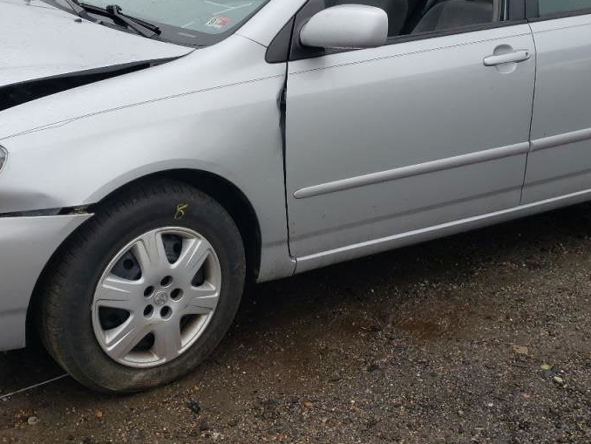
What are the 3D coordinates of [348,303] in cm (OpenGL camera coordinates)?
(21, -33, -386)

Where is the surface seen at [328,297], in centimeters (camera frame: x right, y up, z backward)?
(13, -31, -393)

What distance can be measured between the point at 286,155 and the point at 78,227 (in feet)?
2.50

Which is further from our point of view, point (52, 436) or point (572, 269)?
point (572, 269)

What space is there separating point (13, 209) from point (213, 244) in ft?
2.26

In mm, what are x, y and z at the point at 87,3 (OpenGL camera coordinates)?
(-854, 894, -3789)

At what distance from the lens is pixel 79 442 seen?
9.39 feet

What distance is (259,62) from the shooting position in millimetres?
3105

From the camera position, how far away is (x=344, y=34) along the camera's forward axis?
3.03 m

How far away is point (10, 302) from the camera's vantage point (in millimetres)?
2743

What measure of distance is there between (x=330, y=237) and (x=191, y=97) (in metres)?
0.79

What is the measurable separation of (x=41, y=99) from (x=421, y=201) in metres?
1.51

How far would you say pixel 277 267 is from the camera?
3.33 metres

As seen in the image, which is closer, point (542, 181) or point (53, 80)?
point (53, 80)

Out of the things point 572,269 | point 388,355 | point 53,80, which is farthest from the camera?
point 572,269

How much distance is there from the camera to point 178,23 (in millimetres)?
3358

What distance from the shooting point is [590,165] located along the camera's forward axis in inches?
162

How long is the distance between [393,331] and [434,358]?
24cm

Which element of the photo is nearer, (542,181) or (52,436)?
(52,436)

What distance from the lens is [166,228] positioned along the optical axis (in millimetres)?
2926

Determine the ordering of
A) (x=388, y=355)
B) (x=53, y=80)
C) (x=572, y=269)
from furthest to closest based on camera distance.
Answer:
1. (x=572, y=269)
2. (x=388, y=355)
3. (x=53, y=80)

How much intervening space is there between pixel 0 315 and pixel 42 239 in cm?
27

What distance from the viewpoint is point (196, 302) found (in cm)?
308
